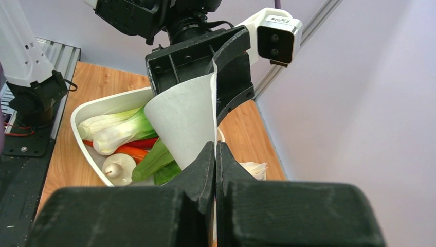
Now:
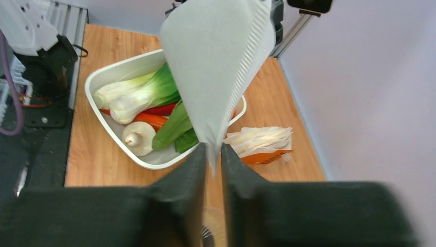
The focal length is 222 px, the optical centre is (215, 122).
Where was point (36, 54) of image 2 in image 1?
[29, 85]
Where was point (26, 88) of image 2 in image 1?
[10, 116]
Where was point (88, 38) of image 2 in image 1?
[78, 74]
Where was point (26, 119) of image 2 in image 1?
[5, 147]
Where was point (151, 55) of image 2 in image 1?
[137, 92]
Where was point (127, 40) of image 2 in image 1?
[115, 78]
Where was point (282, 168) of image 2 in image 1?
hidden
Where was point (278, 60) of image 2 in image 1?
[255, 102]
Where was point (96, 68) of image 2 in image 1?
[83, 101]
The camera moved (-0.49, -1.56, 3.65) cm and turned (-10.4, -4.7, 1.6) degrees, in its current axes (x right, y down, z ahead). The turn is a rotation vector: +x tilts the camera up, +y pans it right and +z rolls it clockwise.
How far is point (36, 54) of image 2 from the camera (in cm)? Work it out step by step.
Match in image 1: (29, 85)
Lens distortion: small
With the camera's turn undone = (29, 85) rotated by (10.4, 4.7, -1.6) degrees = (49, 51)
Disparity in x = 49 - 36 = 13 px
Pixels from centre = 49 - 215 = -166 px
Depth = (focal length * move right - pixels from centre * move ahead) / disparity = (222 * (-0.49) - (-166) * 3.65) / 13 = (-108.78 - (-605.9)) / 13 = 497.12 / 13 = 38.2 cm
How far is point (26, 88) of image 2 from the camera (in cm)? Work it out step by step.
Match in image 1: (10, 116)
Lens distortion: small
With the camera's turn undone = (10, 116) rotated by (10.4, 4.7, -1.6) degrees = (37, 82)
Disparity in x = 37 - 26 = 11 px
Pixels from centre = 37 - 215 = -178 px
Depth = (focal length * move right - pixels from centre * move ahead) / disparity = (222 * (-0.49) - (-178) * 3.65) / 11 = (-108.78 - (-649.7)) / 11 = 540.92 / 11 = 49.2 cm
